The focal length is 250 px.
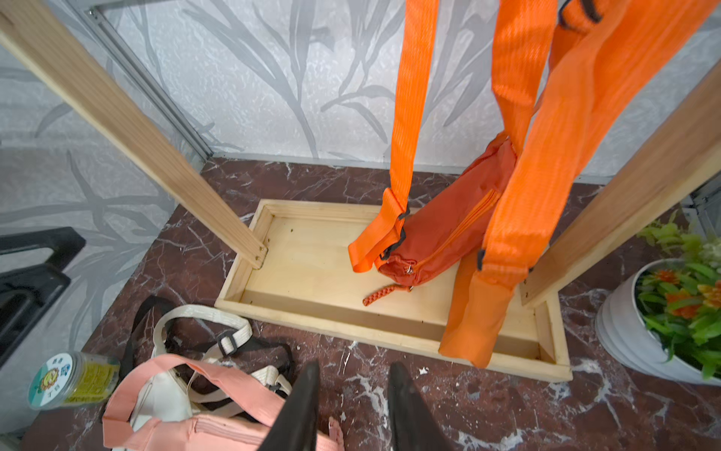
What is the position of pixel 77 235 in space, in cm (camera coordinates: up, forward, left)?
(-0.5, 16.9, 18.4)

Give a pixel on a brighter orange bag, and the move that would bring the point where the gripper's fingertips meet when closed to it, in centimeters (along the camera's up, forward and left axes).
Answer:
[479, 320], offset (-2.2, 11.7, -10.6)

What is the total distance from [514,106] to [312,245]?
426 millimetres

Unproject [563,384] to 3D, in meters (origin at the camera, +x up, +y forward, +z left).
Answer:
(-0.213, 0.366, -0.306)

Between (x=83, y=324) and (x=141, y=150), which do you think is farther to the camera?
(x=83, y=324)

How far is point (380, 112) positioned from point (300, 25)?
21.4cm

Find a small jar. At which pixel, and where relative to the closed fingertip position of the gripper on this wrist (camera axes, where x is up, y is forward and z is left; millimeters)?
(74, 379), offset (-192, 336, 476)

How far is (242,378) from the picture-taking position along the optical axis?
412mm

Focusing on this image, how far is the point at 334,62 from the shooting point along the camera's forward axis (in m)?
0.496

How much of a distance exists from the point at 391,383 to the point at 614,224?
0.901 feet

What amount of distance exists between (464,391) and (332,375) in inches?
8.26

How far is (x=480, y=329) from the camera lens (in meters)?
0.216

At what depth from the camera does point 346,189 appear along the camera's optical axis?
2.046 ft

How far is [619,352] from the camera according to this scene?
0.340 meters

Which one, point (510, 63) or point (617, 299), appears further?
point (617, 299)

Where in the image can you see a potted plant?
(670, 308)

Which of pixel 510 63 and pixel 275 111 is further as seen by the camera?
pixel 275 111

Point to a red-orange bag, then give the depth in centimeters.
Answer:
[448,234], 40.8 centimeters

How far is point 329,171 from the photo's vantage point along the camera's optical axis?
66.6cm

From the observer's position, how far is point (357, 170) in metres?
0.646

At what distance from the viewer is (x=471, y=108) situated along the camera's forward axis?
1.634 feet
